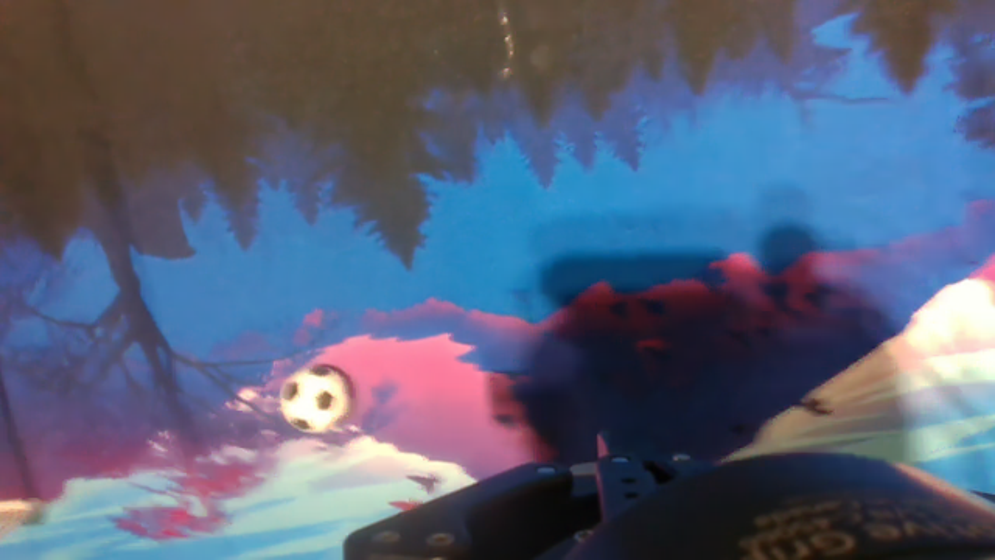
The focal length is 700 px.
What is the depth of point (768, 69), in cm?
36.7
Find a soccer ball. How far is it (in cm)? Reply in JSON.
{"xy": [316, 391], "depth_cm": 37.4}
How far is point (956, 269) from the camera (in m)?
0.38
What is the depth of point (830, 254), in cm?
38.4
